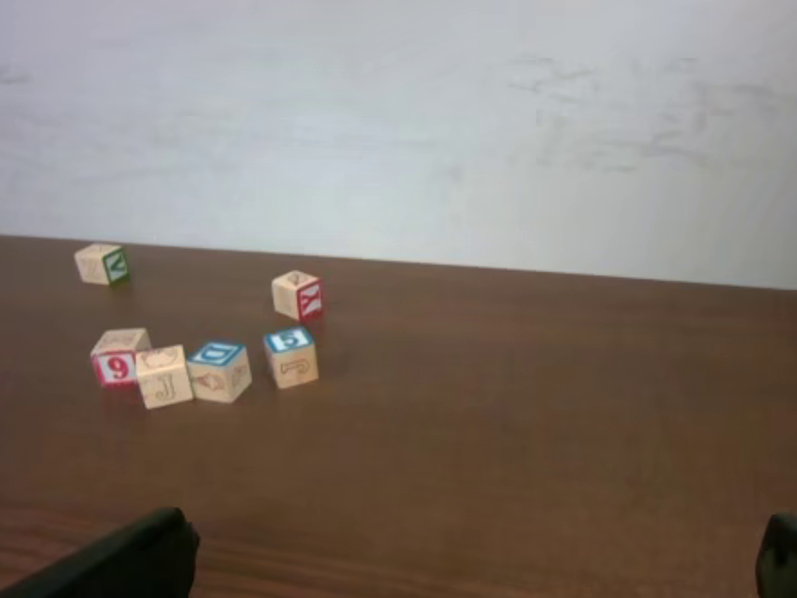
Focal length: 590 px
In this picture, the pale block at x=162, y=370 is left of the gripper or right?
Confirmed: left.

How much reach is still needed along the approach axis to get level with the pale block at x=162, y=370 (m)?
0.272 m ahead.

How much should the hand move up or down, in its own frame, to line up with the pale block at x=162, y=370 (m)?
It's 0.121 m down in the gripper's frame.

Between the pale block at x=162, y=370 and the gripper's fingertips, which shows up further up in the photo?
The pale block at x=162, y=370 is further up in the photo.

